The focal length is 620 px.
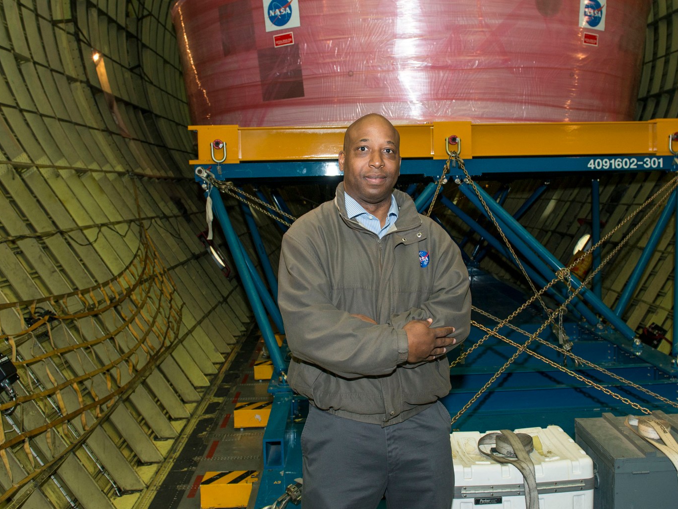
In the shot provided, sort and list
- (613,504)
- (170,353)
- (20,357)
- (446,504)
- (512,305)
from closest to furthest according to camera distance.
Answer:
(446,504) → (613,504) → (20,357) → (170,353) → (512,305)

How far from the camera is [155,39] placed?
11838 millimetres

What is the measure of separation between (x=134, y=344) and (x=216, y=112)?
251cm

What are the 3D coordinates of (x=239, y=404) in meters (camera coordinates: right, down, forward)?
(-1.04, 1.58, 6.66)

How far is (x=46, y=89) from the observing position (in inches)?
283

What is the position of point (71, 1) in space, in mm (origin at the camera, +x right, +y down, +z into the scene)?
(-3638, -3446, 8532)

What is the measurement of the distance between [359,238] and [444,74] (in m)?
2.63

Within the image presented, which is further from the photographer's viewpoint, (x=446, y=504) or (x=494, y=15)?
(x=494, y=15)

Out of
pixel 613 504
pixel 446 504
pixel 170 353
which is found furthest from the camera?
pixel 170 353

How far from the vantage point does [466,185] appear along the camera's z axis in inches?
205

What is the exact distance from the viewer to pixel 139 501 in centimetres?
504

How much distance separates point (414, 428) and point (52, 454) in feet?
10.0

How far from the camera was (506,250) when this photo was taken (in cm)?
918

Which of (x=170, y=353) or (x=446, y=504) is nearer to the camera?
(x=446, y=504)

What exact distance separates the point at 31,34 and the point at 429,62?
496 cm

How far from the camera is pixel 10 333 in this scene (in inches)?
178

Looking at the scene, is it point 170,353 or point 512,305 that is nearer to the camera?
point 170,353

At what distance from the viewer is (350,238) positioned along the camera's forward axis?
253cm

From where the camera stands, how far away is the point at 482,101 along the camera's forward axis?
4791 mm

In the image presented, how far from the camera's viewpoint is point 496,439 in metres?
3.33

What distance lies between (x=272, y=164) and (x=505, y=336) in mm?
3377

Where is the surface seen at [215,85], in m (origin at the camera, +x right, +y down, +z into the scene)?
(-1.08, -1.48, 5.46)

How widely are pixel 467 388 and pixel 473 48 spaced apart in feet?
9.05
